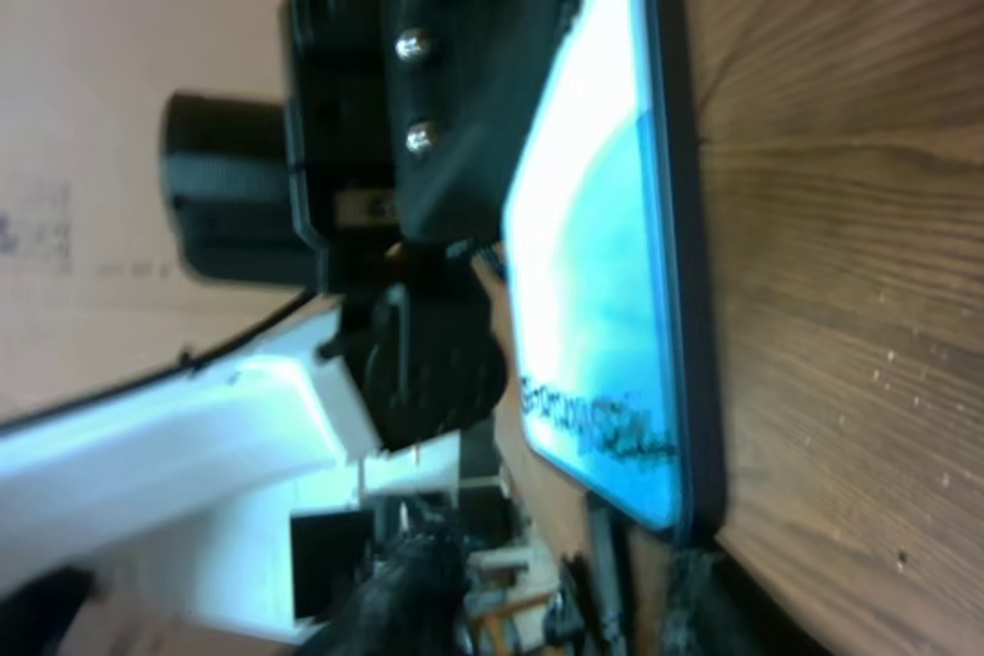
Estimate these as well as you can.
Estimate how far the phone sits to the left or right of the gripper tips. Right 0.004m.
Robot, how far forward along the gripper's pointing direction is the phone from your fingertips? ~0.018m.
